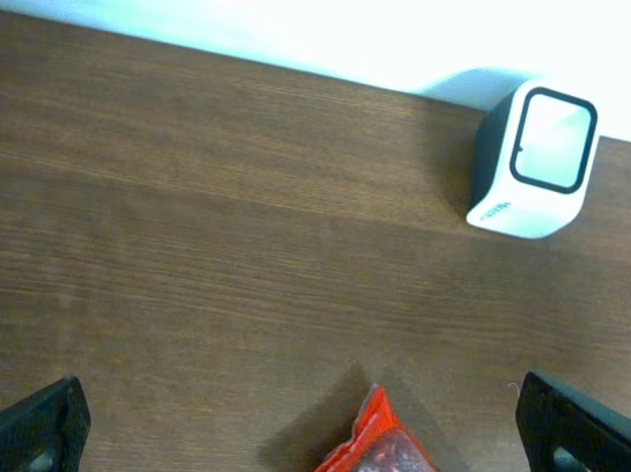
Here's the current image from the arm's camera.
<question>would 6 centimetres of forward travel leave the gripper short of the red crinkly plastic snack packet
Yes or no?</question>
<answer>Yes</answer>
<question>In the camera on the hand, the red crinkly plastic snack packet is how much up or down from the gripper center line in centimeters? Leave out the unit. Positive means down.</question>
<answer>21.8</answer>
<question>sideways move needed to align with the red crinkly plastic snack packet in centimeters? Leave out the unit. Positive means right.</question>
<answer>5.6</answer>
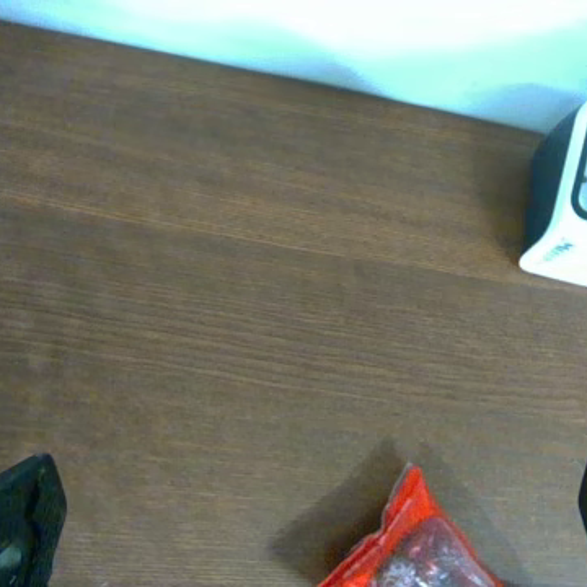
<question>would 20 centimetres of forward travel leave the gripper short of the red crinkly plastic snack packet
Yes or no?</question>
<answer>No</answer>
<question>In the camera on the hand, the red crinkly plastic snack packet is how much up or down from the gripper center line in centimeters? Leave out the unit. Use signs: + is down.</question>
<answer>21.8</answer>
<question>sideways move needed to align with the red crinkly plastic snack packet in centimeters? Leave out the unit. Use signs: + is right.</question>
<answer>5.6</answer>
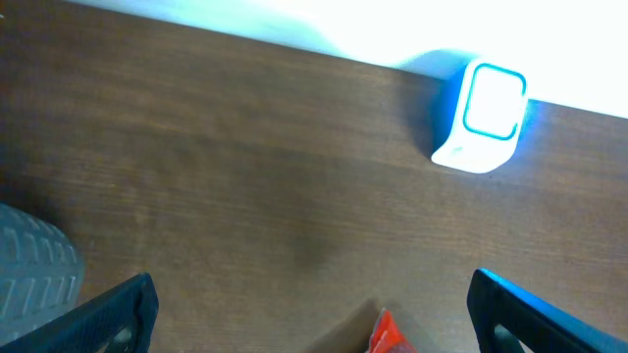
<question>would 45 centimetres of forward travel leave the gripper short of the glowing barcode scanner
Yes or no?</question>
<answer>No</answer>
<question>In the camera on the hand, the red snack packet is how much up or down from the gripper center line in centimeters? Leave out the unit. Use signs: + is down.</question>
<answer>23.7</answer>
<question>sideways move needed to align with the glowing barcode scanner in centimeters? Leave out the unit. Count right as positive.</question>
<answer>20.3</answer>
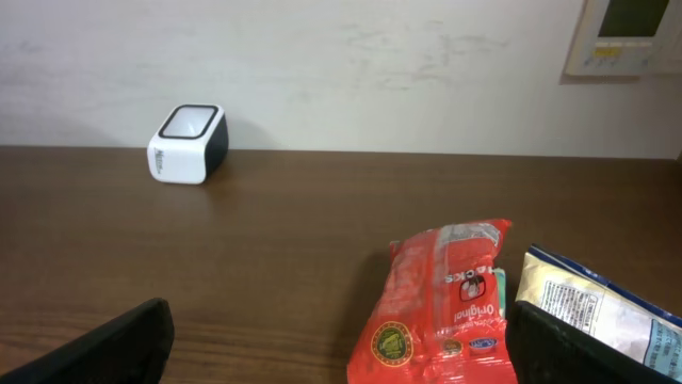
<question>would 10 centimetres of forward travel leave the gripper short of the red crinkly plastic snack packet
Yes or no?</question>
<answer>No</answer>
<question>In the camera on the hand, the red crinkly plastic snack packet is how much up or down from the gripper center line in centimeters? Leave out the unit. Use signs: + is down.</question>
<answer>9.3</answer>
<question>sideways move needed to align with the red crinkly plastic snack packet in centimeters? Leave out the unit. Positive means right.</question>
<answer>5.6</answer>
